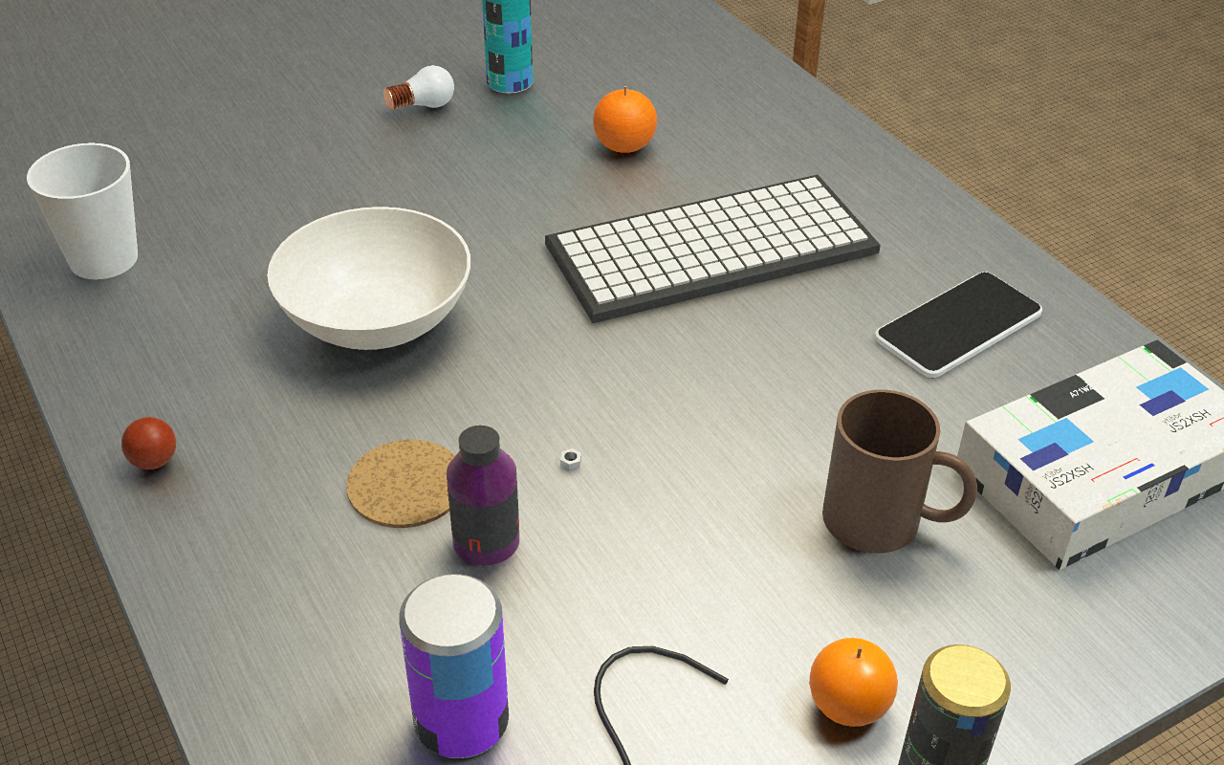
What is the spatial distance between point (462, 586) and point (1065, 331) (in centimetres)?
67.0

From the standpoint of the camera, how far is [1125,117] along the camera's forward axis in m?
3.31

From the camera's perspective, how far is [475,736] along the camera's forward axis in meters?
0.96

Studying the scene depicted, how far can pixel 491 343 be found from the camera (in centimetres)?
129.6

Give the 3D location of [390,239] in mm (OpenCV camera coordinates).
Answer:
(-210, -136, 1356)

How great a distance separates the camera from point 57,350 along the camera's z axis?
4.208ft

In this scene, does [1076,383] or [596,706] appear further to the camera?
[1076,383]

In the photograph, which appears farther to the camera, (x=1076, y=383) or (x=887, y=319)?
(x=887, y=319)

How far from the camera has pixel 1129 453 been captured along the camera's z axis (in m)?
1.12

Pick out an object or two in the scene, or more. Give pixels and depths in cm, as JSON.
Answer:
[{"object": "box", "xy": [1101, 452], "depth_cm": 112.1}, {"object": "ball", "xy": [148, 443], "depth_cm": 114.5}]

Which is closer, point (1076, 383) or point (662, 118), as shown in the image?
point (1076, 383)

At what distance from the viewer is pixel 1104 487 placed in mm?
1094

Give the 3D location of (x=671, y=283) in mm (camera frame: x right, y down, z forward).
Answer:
(56, -93, 1341)

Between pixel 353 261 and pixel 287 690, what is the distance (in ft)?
1.56

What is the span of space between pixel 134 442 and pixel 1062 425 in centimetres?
74.4

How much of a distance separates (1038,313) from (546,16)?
748mm

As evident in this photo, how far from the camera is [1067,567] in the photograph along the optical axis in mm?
1105

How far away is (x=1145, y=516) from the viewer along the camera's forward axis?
3.683 feet
